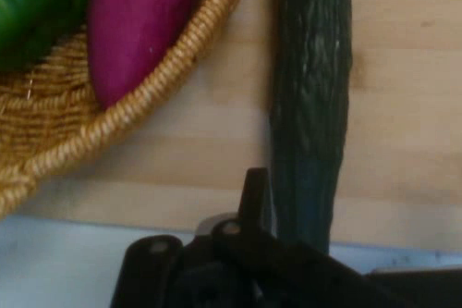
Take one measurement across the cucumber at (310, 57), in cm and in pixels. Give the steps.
Physical size ≈ 3.4 cm
Opposite edges: (276, 57), (351, 58)
Apparent size = sqrt((351 - 276)^2 + (58 - 57)^2) = 75 px
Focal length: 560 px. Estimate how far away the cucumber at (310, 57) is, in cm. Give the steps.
Distance from the camera = focal length * physical size / apparent size = 560 * 3.4 / 75 = 25.4 cm
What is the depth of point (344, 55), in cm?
25.2
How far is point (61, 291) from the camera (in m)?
0.273
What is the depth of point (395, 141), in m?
0.263
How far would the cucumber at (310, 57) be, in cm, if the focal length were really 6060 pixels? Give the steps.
Distance from the camera = focal length * physical size / apparent size = 6060 * 3.4 / 75 = 274.7 cm
